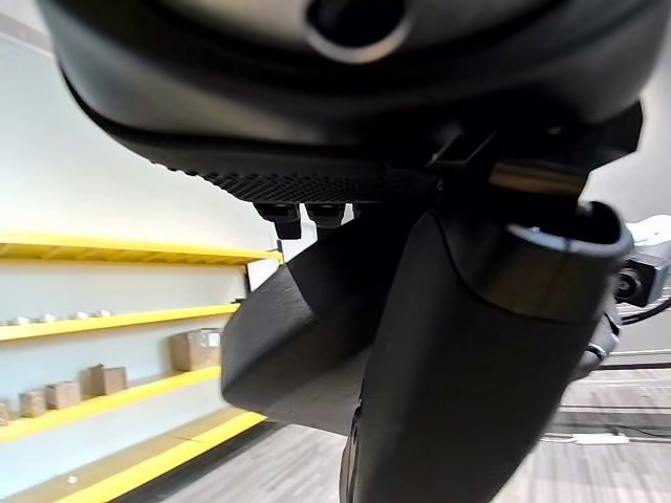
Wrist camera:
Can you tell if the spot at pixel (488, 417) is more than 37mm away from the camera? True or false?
true
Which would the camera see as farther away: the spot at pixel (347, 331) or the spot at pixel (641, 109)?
the spot at pixel (347, 331)
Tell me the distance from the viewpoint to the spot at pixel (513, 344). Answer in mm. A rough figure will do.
61mm
